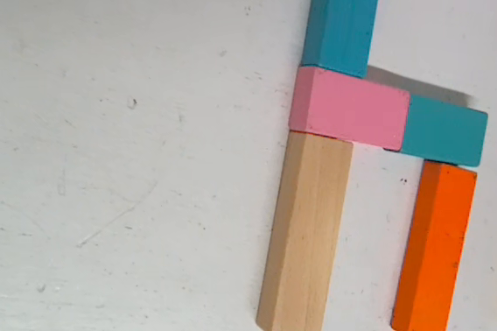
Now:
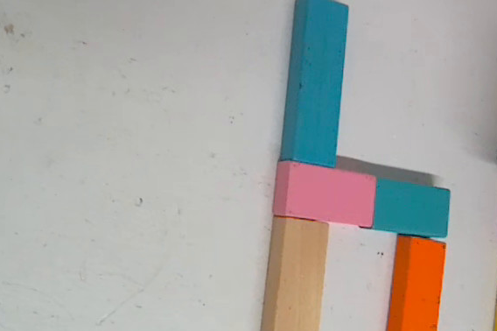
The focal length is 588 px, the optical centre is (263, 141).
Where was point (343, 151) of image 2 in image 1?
[375, 59]
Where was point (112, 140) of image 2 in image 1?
[101, 24]
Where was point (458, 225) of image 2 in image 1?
[491, 154]
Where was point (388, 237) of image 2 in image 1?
[414, 163]
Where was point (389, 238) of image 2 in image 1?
[416, 164]
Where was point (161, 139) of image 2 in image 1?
[161, 28]
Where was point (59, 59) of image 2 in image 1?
out of view
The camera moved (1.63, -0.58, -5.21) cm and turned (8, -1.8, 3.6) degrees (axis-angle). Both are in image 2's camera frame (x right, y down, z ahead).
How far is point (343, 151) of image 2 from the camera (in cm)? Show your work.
Same point in image 1: (375, 59)
Lens distortion: small, but non-square pixels can throw off triangulation
Estimated depth: about 35.3 cm
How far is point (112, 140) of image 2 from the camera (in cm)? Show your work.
Same point in image 1: (101, 24)
Lens distortion: small, but non-square pixels can throw off triangulation
Estimated depth: about 29.0 cm
